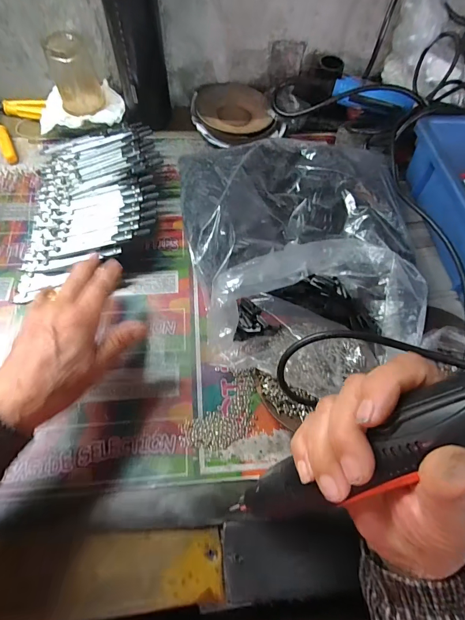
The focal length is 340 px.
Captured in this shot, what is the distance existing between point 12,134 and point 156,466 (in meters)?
0.505

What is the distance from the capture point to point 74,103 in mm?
469

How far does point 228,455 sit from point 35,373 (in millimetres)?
167

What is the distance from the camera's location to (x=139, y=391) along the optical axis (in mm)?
317

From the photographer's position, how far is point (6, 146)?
45.4cm

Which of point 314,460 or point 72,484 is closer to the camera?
point 314,460

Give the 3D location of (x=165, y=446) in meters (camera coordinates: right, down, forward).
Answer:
(-0.058, 0.119, 0.292)

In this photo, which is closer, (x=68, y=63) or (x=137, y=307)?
(x=137, y=307)

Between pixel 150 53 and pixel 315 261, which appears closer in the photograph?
pixel 315 261

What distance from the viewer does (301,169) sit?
406 millimetres

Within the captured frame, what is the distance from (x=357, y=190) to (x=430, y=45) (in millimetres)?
260

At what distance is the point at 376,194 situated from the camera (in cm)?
38.3

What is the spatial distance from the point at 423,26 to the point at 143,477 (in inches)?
24.23

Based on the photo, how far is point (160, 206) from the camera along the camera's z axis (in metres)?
0.434

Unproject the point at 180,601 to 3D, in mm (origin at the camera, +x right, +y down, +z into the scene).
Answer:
(-38, 211, 242)

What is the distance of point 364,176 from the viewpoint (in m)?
0.394

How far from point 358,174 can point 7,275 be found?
41.6 centimetres

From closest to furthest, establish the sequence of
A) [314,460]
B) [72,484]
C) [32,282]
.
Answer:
[314,460]
[72,484]
[32,282]

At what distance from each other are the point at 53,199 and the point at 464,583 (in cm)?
50.1

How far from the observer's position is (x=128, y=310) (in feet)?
1.186

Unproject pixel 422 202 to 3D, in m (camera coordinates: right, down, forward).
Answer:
(0.244, -0.138, 0.432)

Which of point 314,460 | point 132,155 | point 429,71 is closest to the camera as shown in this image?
point 314,460

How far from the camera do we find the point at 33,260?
36.8cm
